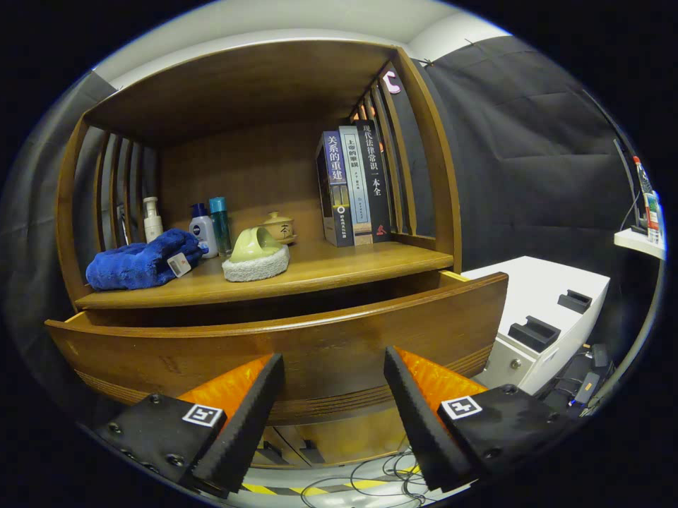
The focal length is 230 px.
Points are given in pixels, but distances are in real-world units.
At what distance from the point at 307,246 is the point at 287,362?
0.353 meters

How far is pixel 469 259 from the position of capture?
1084 millimetres

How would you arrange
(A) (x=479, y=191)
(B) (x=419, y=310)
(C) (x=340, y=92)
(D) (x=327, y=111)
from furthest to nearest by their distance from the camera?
(A) (x=479, y=191) → (D) (x=327, y=111) → (C) (x=340, y=92) → (B) (x=419, y=310)

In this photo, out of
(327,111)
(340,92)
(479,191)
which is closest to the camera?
(340,92)

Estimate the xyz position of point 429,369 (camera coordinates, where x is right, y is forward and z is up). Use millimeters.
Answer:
(51, 105, -72)

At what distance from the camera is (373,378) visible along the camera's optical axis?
5.76 inches

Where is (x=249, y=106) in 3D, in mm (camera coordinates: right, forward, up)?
(-196, 391, 388)

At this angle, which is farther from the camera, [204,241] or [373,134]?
[204,241]

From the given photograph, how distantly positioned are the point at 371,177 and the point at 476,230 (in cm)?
90.4

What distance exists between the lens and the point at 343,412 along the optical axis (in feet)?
0.485

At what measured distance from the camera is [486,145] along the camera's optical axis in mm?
874

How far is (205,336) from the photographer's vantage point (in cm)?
12.0

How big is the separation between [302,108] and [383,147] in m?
0.260

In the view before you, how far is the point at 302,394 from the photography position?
0.453 feet

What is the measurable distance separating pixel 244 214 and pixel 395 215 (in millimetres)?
373

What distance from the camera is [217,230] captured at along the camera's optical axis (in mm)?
468

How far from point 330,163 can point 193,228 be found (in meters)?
0.351

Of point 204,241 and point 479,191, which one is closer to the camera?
point 204,241

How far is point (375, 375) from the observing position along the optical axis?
0.479 feet

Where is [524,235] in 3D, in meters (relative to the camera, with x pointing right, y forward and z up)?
(0.873, 0.823, 0.113)

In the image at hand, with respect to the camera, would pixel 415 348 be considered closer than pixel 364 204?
Yes

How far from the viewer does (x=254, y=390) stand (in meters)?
0.088

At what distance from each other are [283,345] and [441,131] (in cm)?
29.4
